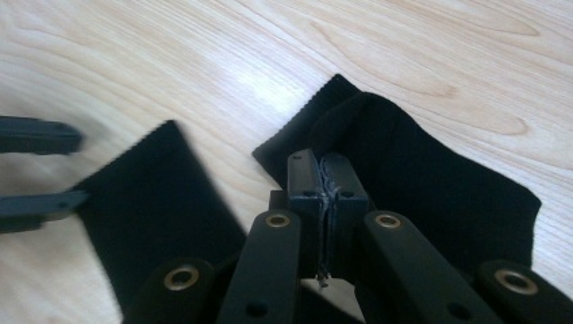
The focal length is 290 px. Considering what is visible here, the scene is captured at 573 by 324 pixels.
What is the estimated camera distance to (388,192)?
5.84 inches

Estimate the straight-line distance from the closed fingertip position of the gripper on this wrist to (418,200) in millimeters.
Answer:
65

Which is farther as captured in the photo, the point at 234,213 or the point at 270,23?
the point at 270,23

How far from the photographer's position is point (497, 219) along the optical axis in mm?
132

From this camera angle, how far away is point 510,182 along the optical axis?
0.470ft

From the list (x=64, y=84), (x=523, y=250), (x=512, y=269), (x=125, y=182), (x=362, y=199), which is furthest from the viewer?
(x=64, y=84)

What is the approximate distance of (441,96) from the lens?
0.17 metres

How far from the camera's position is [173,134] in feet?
0.57

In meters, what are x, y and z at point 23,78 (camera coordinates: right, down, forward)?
(-0.179, -0.057, 0.199)

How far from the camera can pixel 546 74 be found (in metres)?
0.17

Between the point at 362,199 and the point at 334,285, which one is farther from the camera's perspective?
the point at 334,285

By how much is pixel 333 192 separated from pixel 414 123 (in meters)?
0.10

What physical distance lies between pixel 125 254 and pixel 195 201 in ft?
0.15

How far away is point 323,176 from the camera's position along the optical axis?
0.321ft

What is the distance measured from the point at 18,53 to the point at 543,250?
0.34m

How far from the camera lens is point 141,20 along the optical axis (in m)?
0.21

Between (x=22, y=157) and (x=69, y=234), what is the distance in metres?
0.06

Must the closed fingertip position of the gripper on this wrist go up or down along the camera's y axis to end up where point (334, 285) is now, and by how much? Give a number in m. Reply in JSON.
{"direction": "down", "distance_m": 0.052}

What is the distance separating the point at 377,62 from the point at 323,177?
0.12 metres

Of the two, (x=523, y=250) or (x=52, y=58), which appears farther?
(x=52, y=58)

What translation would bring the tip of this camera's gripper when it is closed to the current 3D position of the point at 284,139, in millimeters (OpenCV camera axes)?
(-10, -19, 54)

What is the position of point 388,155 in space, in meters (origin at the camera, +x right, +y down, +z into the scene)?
(0.053, -0.003, 0.153)

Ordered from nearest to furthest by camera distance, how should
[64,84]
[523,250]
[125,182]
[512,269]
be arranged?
1. [512,269]
2. [523,250]
3. [125,182]
4. [64,84]

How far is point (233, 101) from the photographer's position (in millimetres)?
181

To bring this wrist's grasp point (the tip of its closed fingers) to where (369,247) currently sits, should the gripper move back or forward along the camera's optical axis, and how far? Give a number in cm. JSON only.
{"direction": "back", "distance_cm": 4.5}

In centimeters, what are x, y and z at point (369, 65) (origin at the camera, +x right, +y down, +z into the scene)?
(5.1, -5.9, 18.1)
